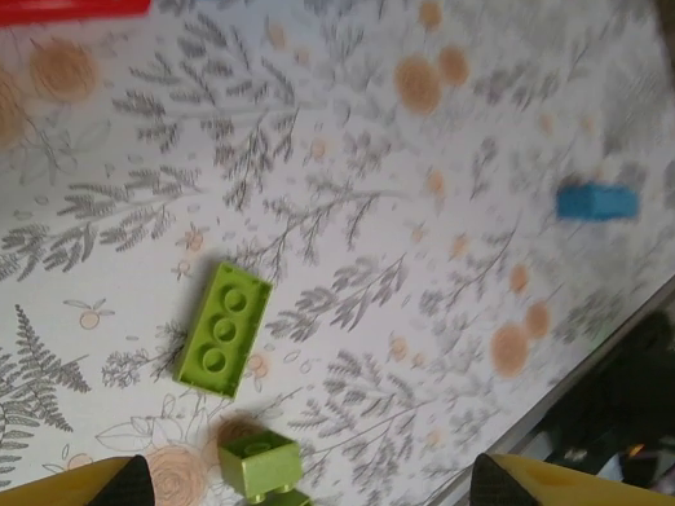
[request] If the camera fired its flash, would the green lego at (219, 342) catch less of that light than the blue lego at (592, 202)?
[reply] No
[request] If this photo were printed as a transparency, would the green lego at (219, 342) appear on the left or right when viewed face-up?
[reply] Left
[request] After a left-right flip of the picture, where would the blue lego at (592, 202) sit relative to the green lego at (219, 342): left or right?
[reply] Left
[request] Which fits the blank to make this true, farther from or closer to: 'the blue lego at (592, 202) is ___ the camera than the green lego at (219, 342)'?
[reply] Farther from
